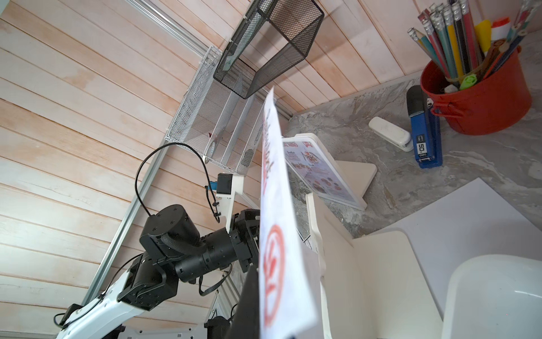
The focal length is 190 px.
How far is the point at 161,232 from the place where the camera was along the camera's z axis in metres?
0.27

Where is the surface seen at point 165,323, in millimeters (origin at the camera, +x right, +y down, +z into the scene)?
(-370, 574, 744)

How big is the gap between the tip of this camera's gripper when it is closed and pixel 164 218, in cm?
23.6

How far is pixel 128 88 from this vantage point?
664 mm

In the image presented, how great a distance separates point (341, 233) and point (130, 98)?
76.5cm

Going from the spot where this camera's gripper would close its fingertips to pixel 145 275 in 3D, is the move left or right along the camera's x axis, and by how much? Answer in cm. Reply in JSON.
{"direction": "left", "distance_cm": 18.0}

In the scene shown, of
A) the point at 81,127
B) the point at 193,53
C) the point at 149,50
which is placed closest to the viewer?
the point at 81,127

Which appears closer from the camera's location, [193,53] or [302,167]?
[302,167]

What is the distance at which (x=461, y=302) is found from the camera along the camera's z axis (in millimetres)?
224

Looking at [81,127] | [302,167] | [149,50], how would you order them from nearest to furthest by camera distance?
[302,167] → [81,127] → [149,50]

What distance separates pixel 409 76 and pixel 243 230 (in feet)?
1.72

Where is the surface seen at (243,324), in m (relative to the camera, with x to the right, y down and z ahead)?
(-0.005, 0.047, 0.060)

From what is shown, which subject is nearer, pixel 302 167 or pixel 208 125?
pixel 302 167

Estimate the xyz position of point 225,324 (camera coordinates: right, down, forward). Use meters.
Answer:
(-0.087, 0.378, 0.487)

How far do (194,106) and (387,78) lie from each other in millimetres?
610

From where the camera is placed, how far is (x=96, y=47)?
62.1 cm

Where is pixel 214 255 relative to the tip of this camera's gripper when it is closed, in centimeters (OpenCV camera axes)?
(-7.4, 8.2, 20.9)

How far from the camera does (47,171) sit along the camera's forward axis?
1.925 ft

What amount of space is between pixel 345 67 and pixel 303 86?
0.587 feet

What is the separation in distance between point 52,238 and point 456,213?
1025 millimetres

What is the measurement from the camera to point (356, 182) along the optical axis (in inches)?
18.34

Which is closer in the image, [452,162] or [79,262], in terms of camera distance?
[452,162]

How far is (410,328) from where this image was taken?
29.4 cm

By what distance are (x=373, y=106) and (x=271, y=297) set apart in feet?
1.92

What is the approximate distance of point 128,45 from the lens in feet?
2.15

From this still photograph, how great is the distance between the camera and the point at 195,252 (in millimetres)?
296

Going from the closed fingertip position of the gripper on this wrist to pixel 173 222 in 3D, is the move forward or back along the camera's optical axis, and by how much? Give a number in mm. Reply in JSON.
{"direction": "forward", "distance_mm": 179}
